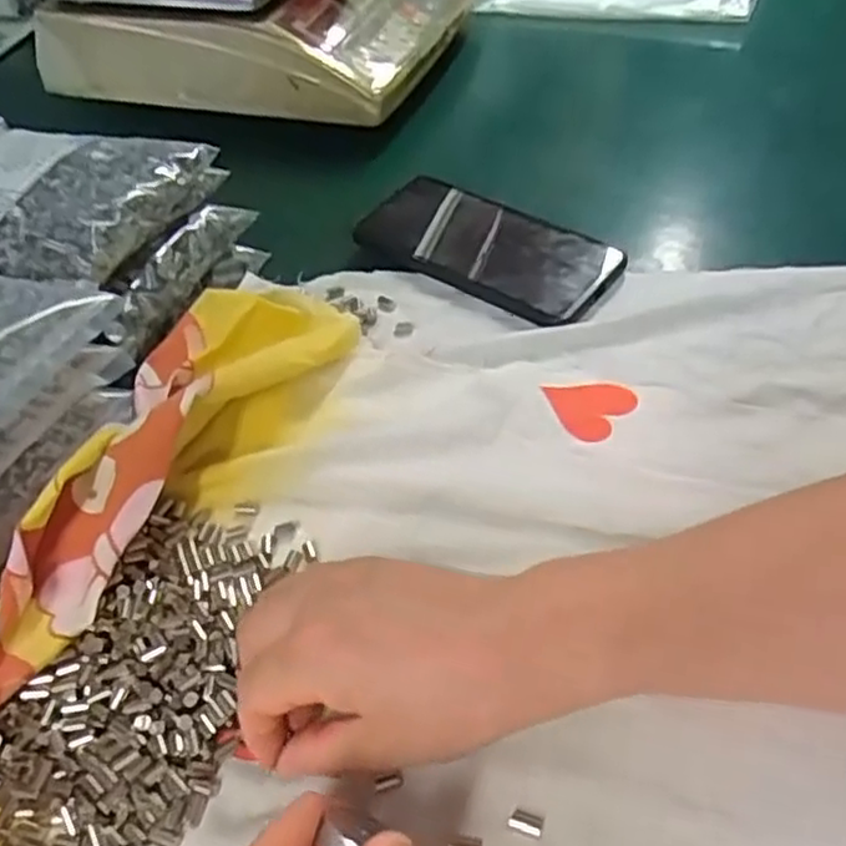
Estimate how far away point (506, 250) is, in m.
0.515
